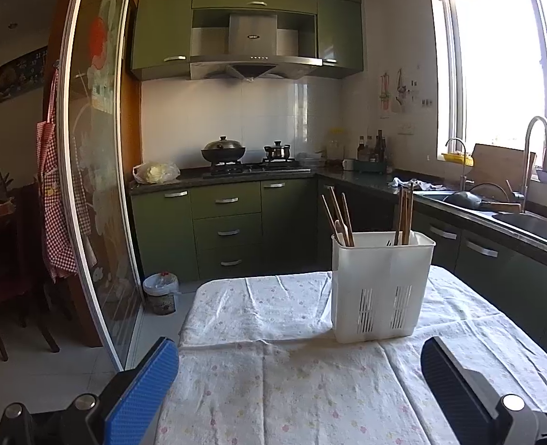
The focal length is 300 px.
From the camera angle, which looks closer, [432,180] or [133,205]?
[432,180]

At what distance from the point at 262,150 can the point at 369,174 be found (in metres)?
0.93

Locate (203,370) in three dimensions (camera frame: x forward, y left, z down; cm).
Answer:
(36.1, 9.9, 19.8)

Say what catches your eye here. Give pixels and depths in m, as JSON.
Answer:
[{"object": "white holder", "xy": [380, 288], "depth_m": 0.377}]

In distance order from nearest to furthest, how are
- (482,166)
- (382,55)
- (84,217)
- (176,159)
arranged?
(84,217) → (482,166) → (382,55) → (176,159)

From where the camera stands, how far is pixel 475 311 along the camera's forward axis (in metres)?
0.44

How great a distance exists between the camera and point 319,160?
2.47 metres

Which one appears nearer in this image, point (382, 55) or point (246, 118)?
point (382, 55)

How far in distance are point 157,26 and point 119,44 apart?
0.39m

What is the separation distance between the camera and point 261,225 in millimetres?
2022

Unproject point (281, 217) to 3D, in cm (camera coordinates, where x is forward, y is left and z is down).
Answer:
(203.6, -5.2, -3.7)

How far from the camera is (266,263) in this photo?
6.913 feet

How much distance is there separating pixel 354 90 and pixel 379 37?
0.53 metres

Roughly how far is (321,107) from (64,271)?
230.1 centimetres

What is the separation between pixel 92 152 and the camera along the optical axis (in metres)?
1.16

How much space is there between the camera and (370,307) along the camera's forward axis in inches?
15.19

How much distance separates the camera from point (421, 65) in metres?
1.55

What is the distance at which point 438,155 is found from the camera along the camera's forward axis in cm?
156.1
